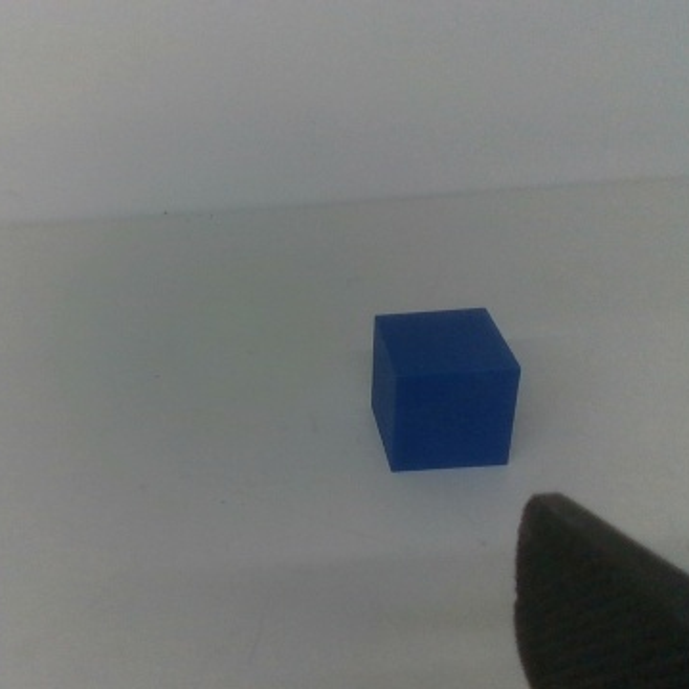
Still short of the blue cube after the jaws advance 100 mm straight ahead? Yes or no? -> yes
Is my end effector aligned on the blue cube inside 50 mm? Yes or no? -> no
